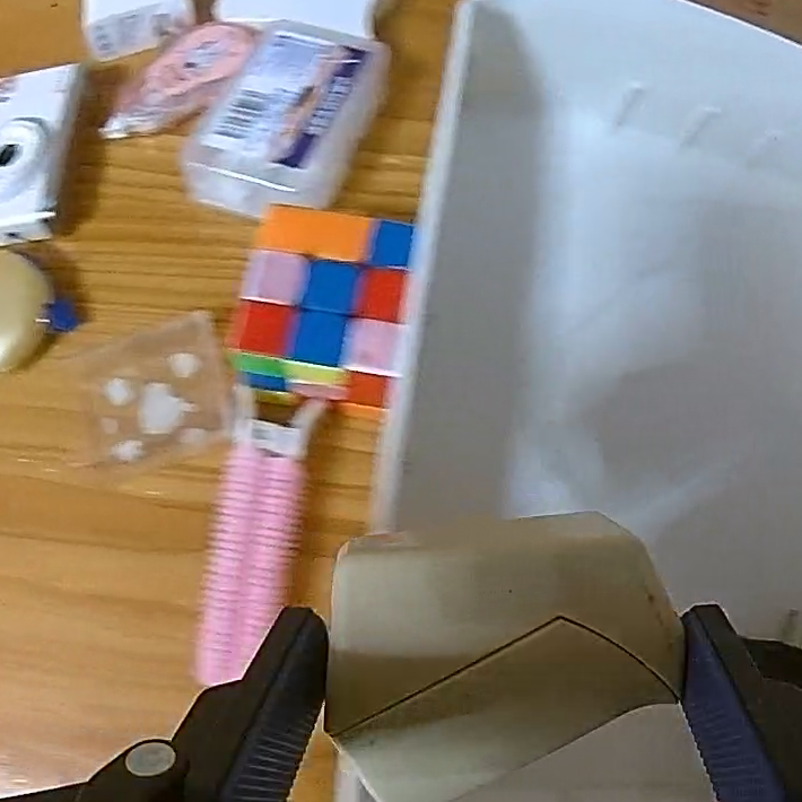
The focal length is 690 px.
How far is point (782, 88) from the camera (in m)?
0.27
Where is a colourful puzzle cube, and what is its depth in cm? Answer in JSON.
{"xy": [321, 315], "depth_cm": 20.8}
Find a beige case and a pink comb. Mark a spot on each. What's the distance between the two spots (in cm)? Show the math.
Beige case: at (484, 646), depth: about 10.3 cm
Pink comb: at (264, 473), depth: about 22.6 cm
Difference in the image plane: about 7.9 cm
Depth difference = 22.6 - 10.3 = 12.3 cm
Straight-line distance = sqrt(difference in the image plane^2 + depth difference^2) = sqrt(7.9^2 + 12.3^2) = 14.6 cm
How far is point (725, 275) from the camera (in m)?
0.31
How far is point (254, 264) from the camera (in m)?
0.21
